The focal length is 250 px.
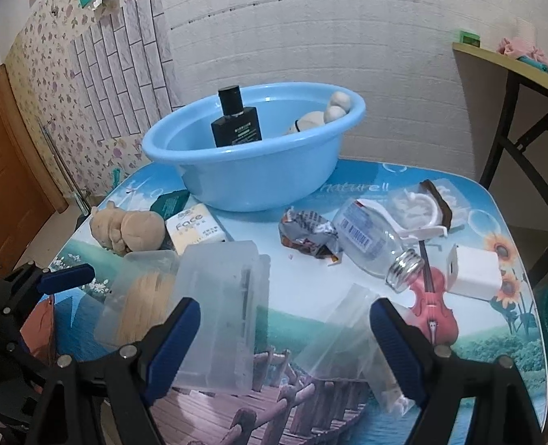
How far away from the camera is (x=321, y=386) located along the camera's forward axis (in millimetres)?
130

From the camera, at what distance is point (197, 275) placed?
0.181 metres

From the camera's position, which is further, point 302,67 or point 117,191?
point 302,67

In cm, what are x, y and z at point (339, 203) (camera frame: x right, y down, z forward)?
(7.0, -2.0, 26.0)

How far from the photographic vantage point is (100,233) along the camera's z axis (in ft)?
0.745

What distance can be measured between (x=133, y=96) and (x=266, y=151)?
3.283 feet

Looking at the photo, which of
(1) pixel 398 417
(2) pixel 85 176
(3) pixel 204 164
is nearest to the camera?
(1) pixel 398 417

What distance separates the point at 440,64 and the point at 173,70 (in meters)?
0.865

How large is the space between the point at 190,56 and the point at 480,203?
0.882 metres

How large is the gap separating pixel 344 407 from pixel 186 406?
10.4 centimetres

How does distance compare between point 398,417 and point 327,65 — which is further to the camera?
point 327,65

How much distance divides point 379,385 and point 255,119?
0.926 feet

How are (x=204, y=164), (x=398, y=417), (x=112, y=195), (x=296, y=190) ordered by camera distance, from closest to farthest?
(x=398, y=417)
(x=204, y=164)
(x=296, y=190)
(x=112, y=195)

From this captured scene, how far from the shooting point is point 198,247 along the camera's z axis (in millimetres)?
200

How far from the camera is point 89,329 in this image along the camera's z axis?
0.574ft

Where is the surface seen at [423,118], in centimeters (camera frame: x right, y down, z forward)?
(45.5, -32.8, 62.2)

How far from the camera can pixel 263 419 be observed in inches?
4.62

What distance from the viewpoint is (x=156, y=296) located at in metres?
0.186

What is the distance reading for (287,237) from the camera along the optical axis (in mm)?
215

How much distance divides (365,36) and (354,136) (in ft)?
1.095

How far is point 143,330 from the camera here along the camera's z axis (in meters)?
0.162

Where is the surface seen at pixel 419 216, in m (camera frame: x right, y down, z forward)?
(0.128, -0.006, 0.193)

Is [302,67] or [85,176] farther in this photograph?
[85,176]
